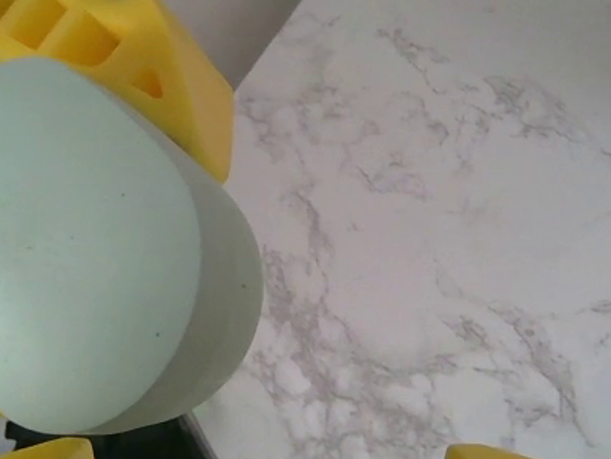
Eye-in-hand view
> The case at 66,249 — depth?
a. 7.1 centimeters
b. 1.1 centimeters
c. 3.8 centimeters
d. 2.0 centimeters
a.
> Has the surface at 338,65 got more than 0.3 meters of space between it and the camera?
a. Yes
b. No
a.
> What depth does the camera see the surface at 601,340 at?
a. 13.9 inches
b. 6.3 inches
a.
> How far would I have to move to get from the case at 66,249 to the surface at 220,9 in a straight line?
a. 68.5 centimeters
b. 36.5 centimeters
a.
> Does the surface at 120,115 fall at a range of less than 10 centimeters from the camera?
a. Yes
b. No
a.
